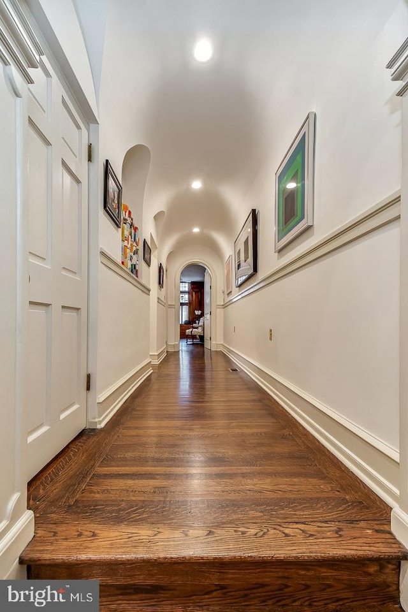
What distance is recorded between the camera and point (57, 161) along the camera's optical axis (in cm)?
127

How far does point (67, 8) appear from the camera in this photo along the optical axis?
126 centimetres

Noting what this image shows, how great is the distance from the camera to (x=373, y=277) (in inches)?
43.8

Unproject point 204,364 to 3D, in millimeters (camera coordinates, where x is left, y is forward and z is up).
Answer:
(-16, 4348, -969)

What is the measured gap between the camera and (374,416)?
1.08 m

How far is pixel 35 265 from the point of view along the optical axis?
1109 mm

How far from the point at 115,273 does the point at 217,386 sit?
156 centimetres

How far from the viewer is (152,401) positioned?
7.25 ft

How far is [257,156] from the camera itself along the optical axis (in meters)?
2.71

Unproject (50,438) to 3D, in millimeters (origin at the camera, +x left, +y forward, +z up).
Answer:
(716, 1222, -618)

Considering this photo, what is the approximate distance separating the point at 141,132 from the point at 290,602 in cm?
295

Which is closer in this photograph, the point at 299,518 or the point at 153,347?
the point at 299,518

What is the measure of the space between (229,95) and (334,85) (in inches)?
37.4

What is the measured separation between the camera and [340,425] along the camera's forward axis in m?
1.29

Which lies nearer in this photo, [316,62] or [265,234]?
[316,62]

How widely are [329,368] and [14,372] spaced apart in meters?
1.43

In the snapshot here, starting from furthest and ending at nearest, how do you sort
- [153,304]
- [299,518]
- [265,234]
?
1. [153,304]
2. [265,234]
3. [299,518]

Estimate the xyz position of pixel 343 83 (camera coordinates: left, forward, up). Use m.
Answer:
(-0.72, 1.34, 1.14)

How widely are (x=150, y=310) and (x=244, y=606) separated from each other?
10.5 feet

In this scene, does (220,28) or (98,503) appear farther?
(220,28)

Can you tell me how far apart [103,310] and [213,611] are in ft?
4.93

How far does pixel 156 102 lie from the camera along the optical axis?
2.10 metres

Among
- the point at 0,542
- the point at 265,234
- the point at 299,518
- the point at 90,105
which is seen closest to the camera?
the point at 0,542
